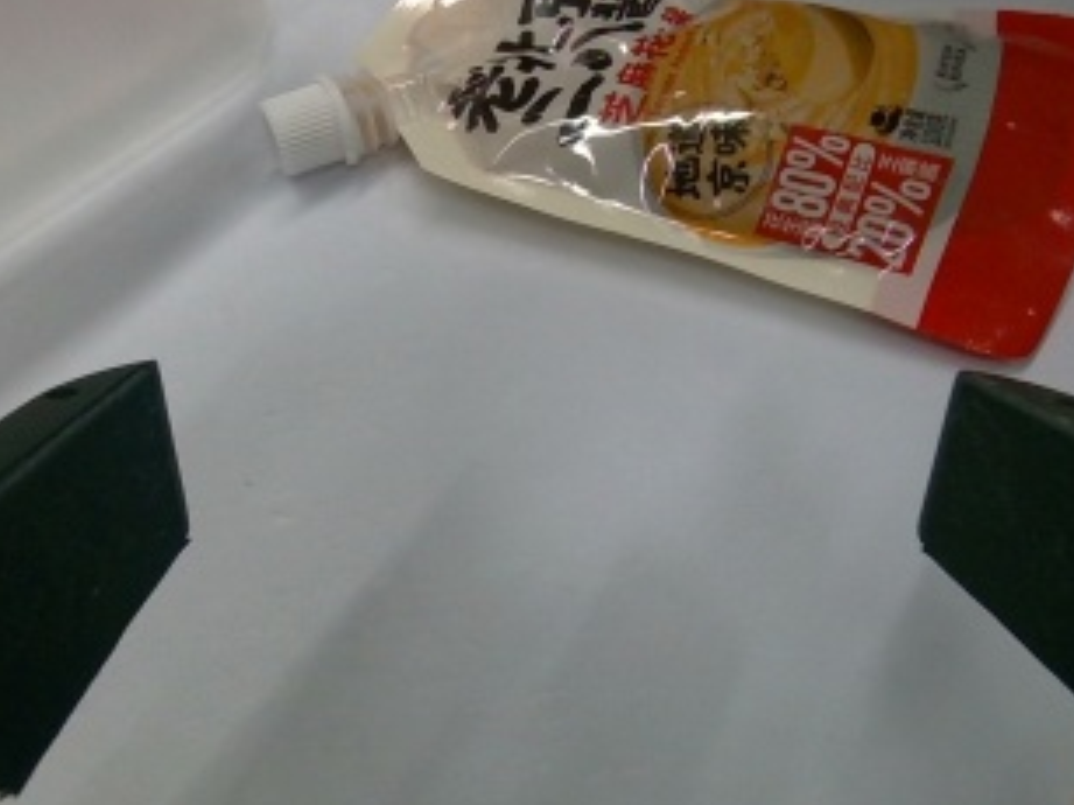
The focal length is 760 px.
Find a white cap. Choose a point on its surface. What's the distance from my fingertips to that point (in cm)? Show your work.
Where the fingertips would meet: at (568, 423), depth ≈ 11.2 cm
White cap: at (306, 113), depth ≈ 16.7 cm
Ahead = object depth - fingertip depth = 16.7 - 11.2 = 5.5 cm
Right of the fingertips ≈ -5.3 cm
Down from the fingertips ≈ -6.7 cm
Distance = sqrt(ahead^2 + right^2 + down^2) = sqrt(5.5^2 + (-5.3)^2 + (-6.7)^2) = 10.2 cm
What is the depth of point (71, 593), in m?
0.071
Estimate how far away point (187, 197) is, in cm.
18.2
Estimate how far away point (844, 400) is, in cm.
14.1
